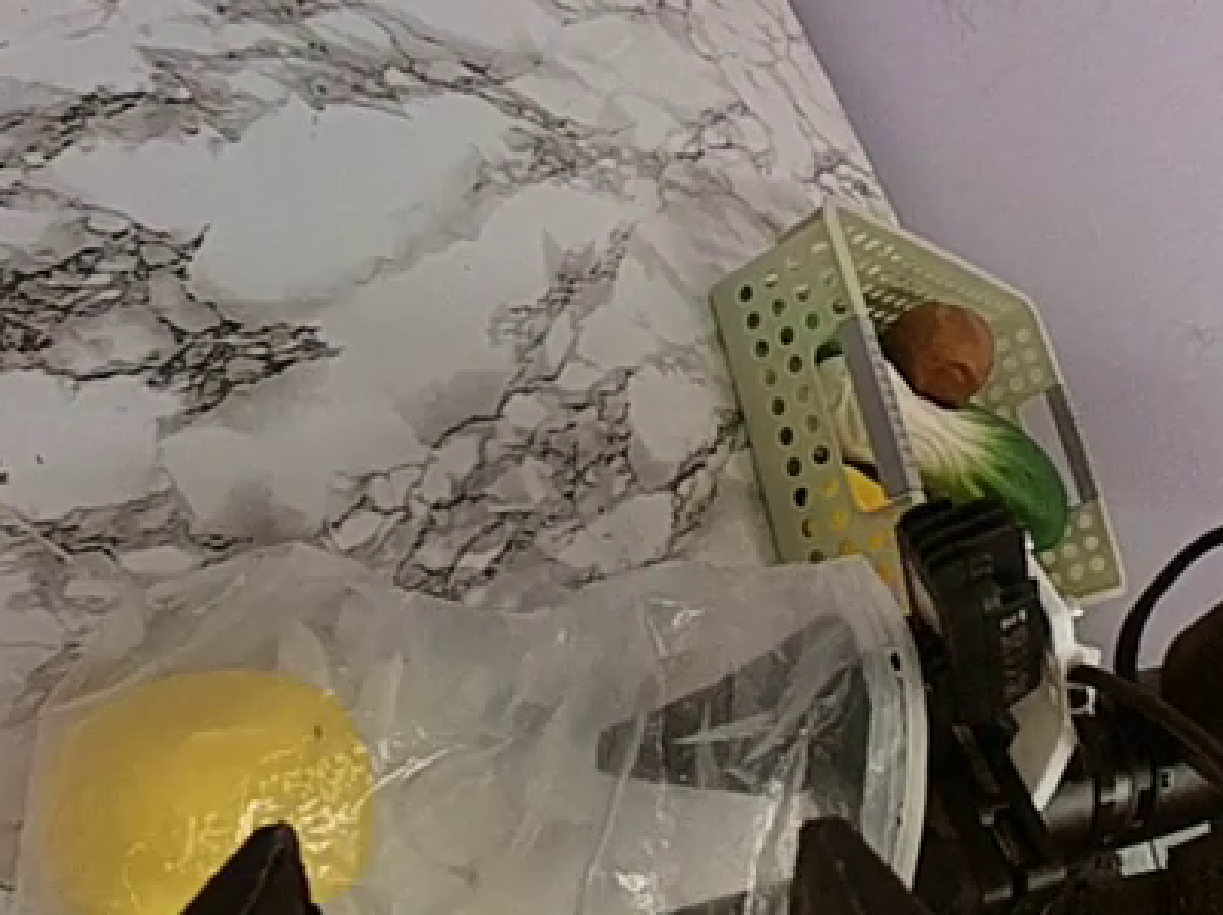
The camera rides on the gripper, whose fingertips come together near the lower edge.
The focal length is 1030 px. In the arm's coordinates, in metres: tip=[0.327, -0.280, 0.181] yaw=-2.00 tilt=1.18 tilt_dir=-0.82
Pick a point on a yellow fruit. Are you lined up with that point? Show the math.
Yellow fruit: pixel (160, 782)
Going straight down, the gripper lands at: (118, 881)
Gap right in the image ≈ 0.006 m
Gap up in the image ≈ 0.021 m
Image right, in the arm's axes = (cos(yaw), sin(yaw)) = (cos(-2.00), sin(-2.00)) = (-0.416, -0.909)
Image up, in the arm's axes = (-sin(yaw), cos(yaw)) = (0.909, -0.416)
Move = gap right × image right + gap up × image up = 0.006 × (-0.416, -0.909) + 0.021 × (0.909, -0.416) = (0.017, -0.014) m
Goal = tip + move = (0.327, -0.280) + (0.017, -0.014) = (0.344, -0.294) m
Length of the move = √(0.017² + (-0.014)²) = 0.022 m
Lined up (within 0.02 m)? 0.022 ≥ 0.02, so no
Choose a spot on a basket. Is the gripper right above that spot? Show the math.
Basket: pixel (843, 272)
Going straight down, the gripper lands at: (118, 881)
Gap right in the image ≈ 0.260 m
Gap up in the image ≈ 0.260 m
Image right, in the arm's axes = (cos(yaw), sin(yaw)) = (cos(-2.00), sin(-2.00)) = (-0.416, -0.909)
Image up, in the arm's axes = (-sin(yaw), cos(yaw)) = (0.909, -0.416)
Move = gap right × image right + gap up × image up = 0.260 × (-0.416, -0.909) + 0.260 × (0.909, -0.416) = (0.128, -0.345) m
Goal = tip + move = (0.327, -0.280) + (0.128, -0.345) = (0.455, -0.625) m
Length of the move = √(0.128² + (-0.345)²) = 0.368 m
Lined up (within 0.02 m)? 0.368 ≥ 0.02, so no
